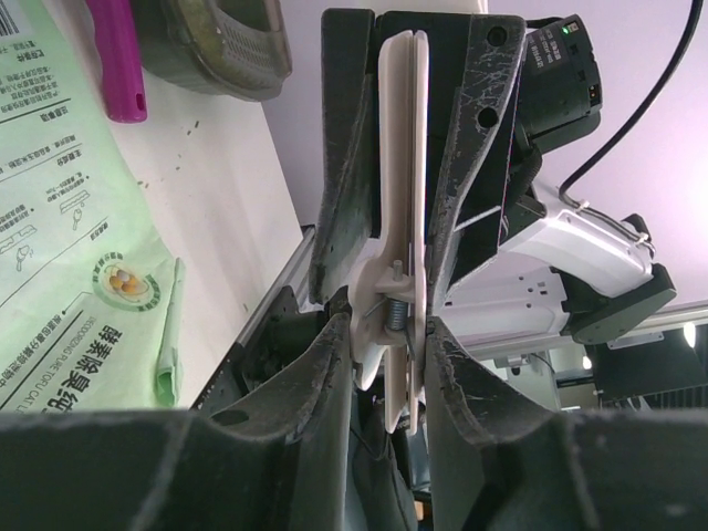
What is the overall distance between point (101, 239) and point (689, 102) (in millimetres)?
792

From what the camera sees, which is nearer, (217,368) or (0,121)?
(0,121)

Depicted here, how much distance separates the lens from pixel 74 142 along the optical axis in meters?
0.298

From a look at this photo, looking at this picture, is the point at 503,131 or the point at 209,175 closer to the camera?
the point at 503,131

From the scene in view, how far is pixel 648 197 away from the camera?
0.740 metres

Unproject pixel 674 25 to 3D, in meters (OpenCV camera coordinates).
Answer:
(0.456, -0.342, 0.636)

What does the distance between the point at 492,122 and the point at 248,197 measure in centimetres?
46.7

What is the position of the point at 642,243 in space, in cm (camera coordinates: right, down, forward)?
(28.4, -2.1, 44.3)

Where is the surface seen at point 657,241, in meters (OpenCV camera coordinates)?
(0.519, -0.041, 0.767)

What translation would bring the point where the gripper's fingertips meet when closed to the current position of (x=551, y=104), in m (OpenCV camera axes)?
(0.100, -0.109, 0.109)

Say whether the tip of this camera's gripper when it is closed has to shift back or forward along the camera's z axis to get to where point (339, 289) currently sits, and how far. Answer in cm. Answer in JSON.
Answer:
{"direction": "forward", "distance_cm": 2.6}

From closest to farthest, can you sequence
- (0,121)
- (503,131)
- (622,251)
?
(503,131), (0,121), (622,251)

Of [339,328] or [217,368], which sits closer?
[339,328]

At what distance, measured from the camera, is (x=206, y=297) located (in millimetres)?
464

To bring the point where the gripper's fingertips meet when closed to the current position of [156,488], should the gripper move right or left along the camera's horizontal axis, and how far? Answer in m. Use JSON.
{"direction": "left", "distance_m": 0.025}

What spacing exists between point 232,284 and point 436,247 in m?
0.396

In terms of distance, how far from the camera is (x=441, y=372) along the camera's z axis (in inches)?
3.76

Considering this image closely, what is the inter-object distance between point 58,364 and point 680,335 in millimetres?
1061

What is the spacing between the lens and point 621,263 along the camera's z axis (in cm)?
41.0

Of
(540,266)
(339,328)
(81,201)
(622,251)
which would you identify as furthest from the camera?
(540,266)

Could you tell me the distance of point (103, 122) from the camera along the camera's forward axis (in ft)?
1.046

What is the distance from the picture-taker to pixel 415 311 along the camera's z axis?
140mm

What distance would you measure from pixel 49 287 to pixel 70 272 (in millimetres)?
18

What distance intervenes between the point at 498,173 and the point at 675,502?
0.185 metres

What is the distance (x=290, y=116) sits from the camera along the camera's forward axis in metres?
0.775

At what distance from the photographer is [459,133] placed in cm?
17.5

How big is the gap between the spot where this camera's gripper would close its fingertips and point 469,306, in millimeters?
383
